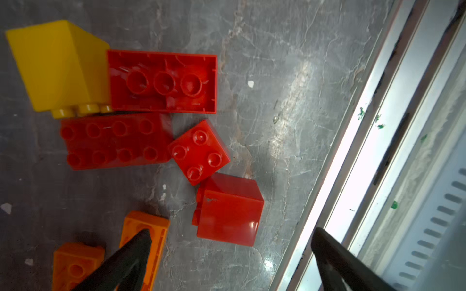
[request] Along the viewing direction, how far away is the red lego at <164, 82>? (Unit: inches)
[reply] ~4.0 inches
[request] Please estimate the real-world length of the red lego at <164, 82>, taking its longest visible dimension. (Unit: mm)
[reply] ~63 millimetres
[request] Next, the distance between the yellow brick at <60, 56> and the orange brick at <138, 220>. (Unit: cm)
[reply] ~10.5 centimetres
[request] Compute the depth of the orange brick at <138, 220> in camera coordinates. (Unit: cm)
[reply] ~12.2 centimetres
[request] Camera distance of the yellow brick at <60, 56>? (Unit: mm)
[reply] ~85 millimetres
